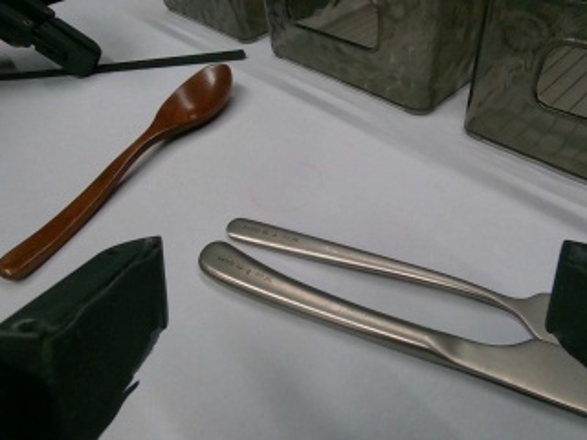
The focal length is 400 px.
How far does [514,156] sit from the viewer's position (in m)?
0.199

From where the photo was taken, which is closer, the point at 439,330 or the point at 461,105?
the point at 439,330

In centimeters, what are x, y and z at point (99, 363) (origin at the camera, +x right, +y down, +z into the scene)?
(-3.0, 2.3, 6.4)

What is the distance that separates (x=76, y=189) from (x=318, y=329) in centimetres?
17.1

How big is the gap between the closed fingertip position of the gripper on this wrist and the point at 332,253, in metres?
0.063

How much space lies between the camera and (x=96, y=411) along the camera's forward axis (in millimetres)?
65

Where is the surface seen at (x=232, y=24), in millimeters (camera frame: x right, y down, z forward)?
(-52, -165, 338)

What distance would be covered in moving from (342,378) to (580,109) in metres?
0.205

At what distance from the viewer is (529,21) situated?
164 mm

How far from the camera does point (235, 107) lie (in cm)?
27.2

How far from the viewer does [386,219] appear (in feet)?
0.605

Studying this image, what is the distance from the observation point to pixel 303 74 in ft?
0.947

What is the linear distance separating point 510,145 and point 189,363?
0.185m

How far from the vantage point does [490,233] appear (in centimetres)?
16.8

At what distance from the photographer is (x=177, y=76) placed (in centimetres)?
31.8

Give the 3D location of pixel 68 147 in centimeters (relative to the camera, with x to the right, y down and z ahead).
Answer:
(-14.9, -4.8, 27.2)

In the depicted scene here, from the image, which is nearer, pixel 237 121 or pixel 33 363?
pixel 33 363

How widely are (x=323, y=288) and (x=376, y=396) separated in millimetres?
48

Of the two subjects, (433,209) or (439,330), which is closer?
(439,330)

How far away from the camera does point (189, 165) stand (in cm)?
23.6

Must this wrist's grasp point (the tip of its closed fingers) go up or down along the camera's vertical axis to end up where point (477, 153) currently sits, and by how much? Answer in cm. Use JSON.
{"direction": "up", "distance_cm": 4.2}

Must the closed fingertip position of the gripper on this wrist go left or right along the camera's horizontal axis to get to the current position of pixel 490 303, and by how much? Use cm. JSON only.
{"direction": "right", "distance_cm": 5.9}

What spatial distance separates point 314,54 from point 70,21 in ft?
1.066

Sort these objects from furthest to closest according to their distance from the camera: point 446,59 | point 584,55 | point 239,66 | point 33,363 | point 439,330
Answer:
point 239,66 → point 584,55 → point 446,59 → point 439,330 → point 33,363

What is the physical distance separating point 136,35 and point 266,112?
8.33 inches

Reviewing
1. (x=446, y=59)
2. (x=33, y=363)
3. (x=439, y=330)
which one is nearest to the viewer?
(x=33, y=363)

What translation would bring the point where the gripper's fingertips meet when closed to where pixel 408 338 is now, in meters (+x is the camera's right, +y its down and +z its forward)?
(0.026, 0.036, 0.030)
